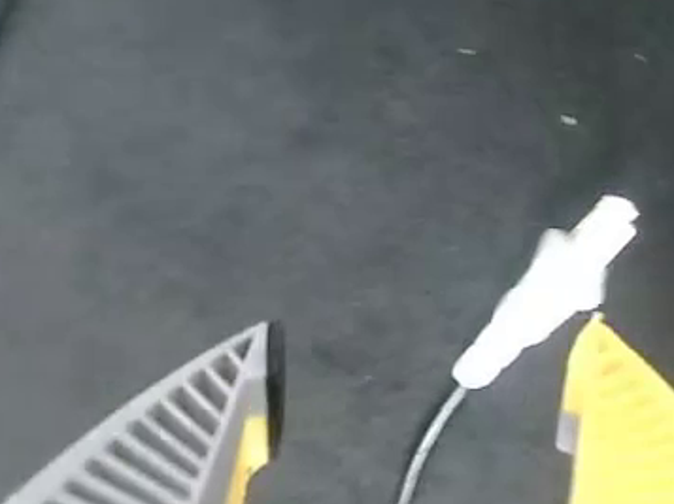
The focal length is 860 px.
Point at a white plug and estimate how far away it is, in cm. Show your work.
Pixel: (561, 284)
Opposite edges: (500, 375), (620, 198)
Span in pixels = √((620 − 500)² + (375 − 198)²) = 214 px
Physical span ≈ 4.9 cm
Depth = focal length × physical span ÷ span in pixels = 860 × 4.9 ÷ 214 = 19.7 cm
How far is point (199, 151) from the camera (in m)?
0.203
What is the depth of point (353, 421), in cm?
21.0
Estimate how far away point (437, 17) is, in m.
0.189
